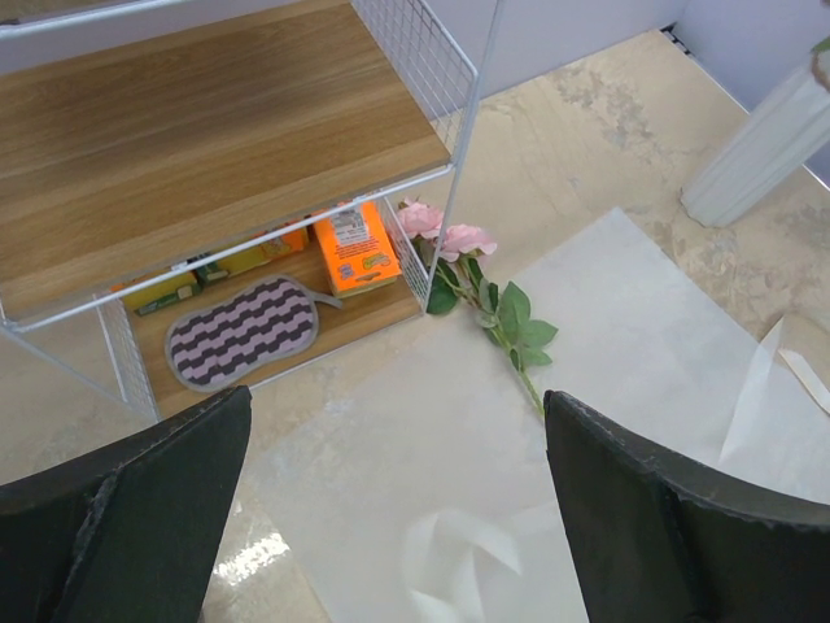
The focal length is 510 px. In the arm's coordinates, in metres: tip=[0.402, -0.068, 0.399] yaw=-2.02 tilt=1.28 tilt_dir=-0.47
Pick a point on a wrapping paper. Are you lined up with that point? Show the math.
Wrapping paper: pixel (410, 499)
Spot straight below the gripper: (383, 508)
Offset right in the image ≈ 0.027 m
Offset up in the image ≈ 0.009 m
Image right, in the arm's axes = (cos(yaw), sin(yaw)) = (cos(-2.02), sin(-2.02)) = (-0.434, -0.901)
Image up, in the arm's axes = (-sin(yaw), cos(yaw)) = (0.901, -0.434)
Move = offset right * image right + offset up * image up = 0.027 * (-0.434, -0.901) + 0.009 * (0.901, -0.434) = (-0.004, -0.028) m
New position = tip + move = (0.402, -0.068) + (-0.004, -0.028) = (0.398, -0.096) m
Distance to move = sqrt((-0.004)^2 + (-0.028)^2) = 0.028 m
Lined up (within 0.02 m)? 0.028 >= 0.02, so no
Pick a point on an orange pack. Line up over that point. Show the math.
Orange pack: pixel (361, 262)
Spot straight below the gripper: (383, 508)
Offset right in the image ≈ -0.032 m
Offset up in the image ≈ 0.237 m
Image right, in the arm's axes = (cos(yaw), sin(yaw)) = (cos(-2.02), sin(-2.02)) = (-0.434, -0.901)
Image up, in the arm's axes = (-sin(yaw), cos(yaw)) = (0.901, -0.434)
Move = offset right * image right + offset up * image up = -0.032 * (-0.434, -0.901) + 0.237 * (0.901, -0.434) = (0.227, -0.074) m
New position = tip + move = (0.402, -0.068) + (0.227, -0.074) = (0.629, -0.142) m
Distance to move = sqrt(0.227^2 + (-0.074)^2) = 0.239 m
Lined up before the move (within 0.02 m)? 0.239 >= 0.02, so no
